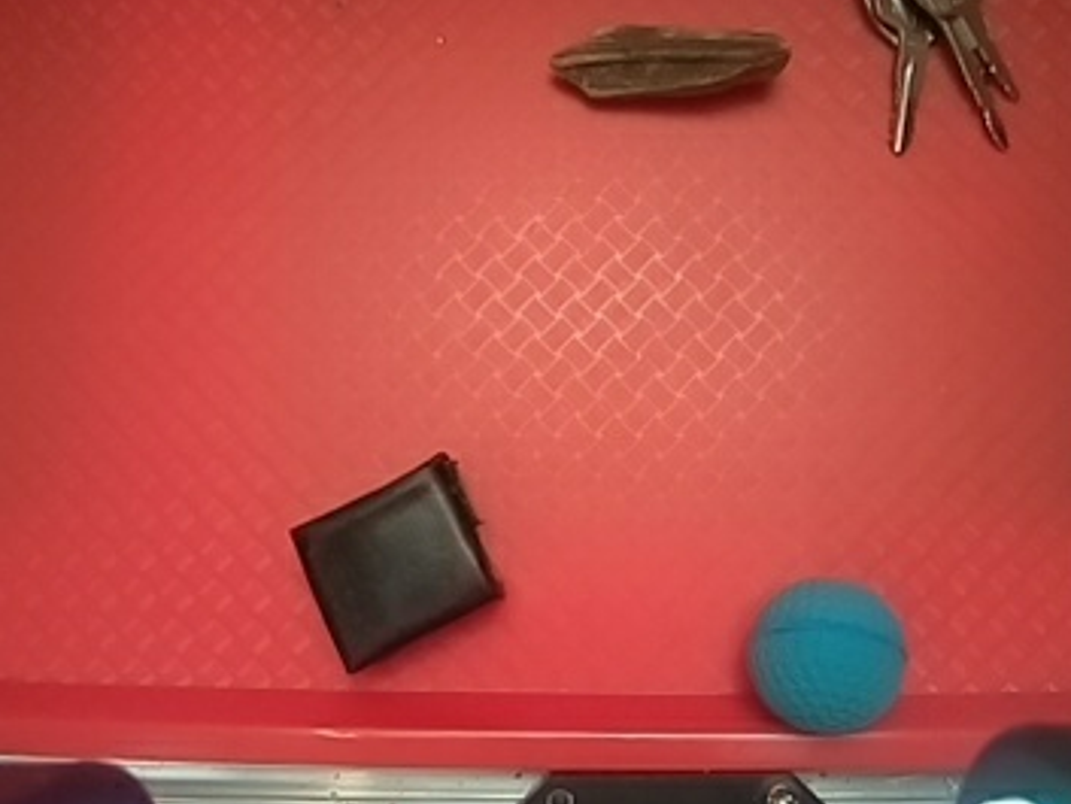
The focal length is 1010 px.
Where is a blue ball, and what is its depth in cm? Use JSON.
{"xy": [832, 653], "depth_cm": 25.9}
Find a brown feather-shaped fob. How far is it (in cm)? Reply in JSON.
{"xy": [668, 65], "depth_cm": 29.7}
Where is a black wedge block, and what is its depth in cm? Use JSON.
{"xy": [395, 559], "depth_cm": 27.8}
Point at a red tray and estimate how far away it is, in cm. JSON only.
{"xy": [517, 705], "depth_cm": 28.4}
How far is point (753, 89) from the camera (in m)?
0.303
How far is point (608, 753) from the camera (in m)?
0.273
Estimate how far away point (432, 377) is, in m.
0.297
